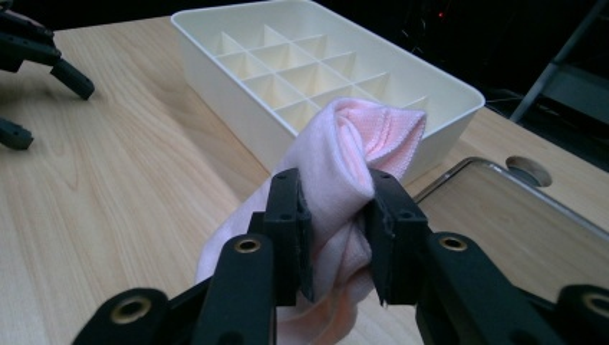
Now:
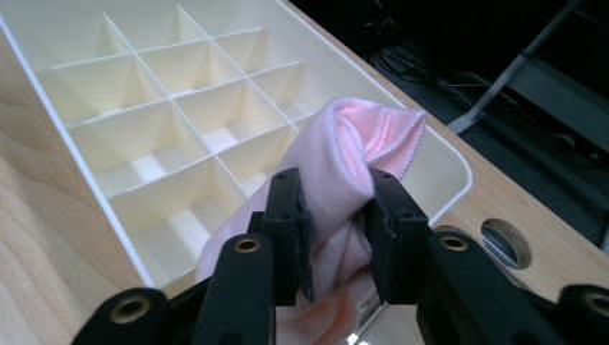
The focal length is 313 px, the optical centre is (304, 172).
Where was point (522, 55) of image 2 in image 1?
[552, 63]
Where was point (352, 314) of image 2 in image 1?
moved
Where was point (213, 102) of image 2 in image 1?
[297, 77]
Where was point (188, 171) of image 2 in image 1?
[291, 108]
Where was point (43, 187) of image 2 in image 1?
[196, 131]
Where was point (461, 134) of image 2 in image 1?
hidden
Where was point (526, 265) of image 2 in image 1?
[547, 185]
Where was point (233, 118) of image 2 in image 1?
[308, 92]
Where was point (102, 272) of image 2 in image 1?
[239, 173]
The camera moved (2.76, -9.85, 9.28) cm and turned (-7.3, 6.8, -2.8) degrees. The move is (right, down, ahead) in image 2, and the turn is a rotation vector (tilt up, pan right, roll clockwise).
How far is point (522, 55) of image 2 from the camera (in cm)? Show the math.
Match in image 1: (552, 63)
Lens distortion: small
Corrected for the turn = (552, 63) rotated by (7.3, -6.8, 2.8) degrees = (512, 39)
Shift in y = 39 - 55 = -16 px
Pixels from centre = 39 - 172 = -133 px
Depth = (focal length * move down - pixels from centre * move ahead) / shift = (313 * (-9.85) - (-133) * 9.28) / (-16) = (-3083.05 - (-1234.24)) / (-16) = -1848.81 / (-16) = 115.6 cm
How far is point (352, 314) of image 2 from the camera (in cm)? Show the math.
Match in image 1: it moved, so can't triangulate
Depth by eye ≈ 9.8 cm
